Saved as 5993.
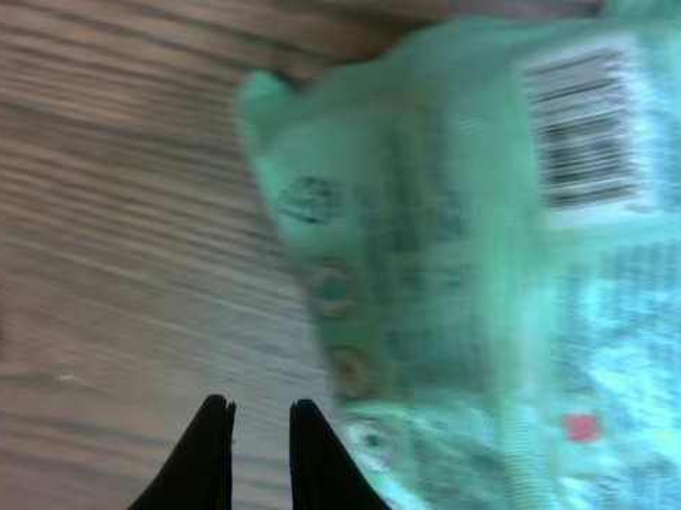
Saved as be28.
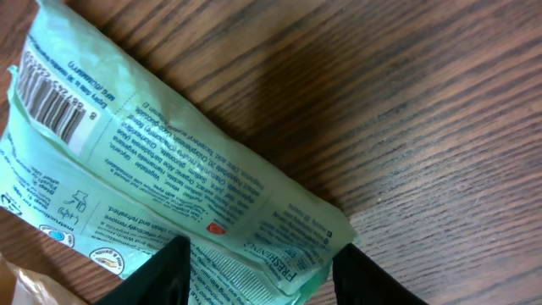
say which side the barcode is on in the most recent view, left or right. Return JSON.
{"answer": "left"}

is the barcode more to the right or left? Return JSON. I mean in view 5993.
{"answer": "right"}

